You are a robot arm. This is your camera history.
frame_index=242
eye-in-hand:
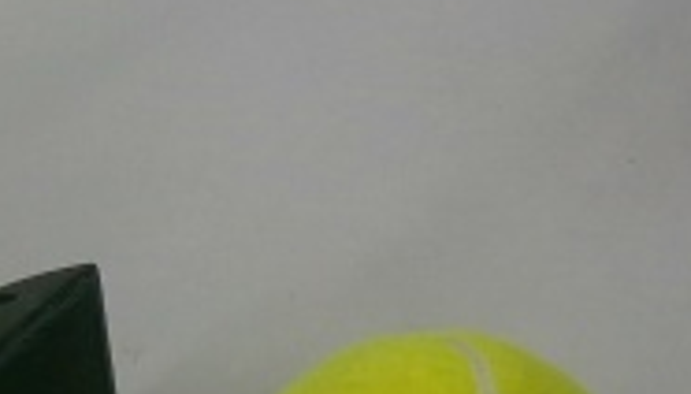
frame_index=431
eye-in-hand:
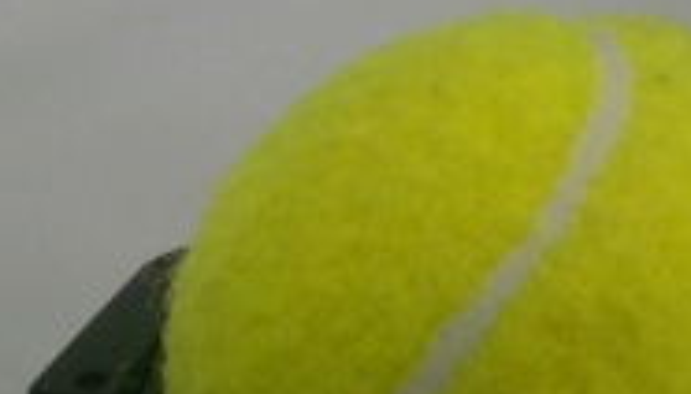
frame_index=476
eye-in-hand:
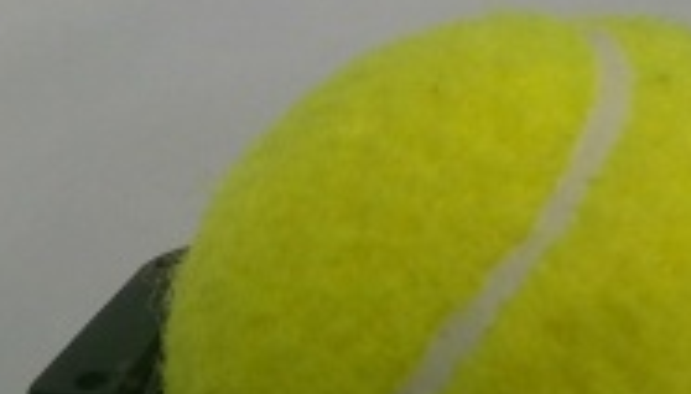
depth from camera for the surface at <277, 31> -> 261 millimeters
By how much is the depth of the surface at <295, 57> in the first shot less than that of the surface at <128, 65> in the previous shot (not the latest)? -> 33 millimeters
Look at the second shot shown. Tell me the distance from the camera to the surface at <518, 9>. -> 286 millimeters
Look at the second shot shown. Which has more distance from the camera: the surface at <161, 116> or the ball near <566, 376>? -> the surface at <161, 116>
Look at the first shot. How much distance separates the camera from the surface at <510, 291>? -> 188 millimeters
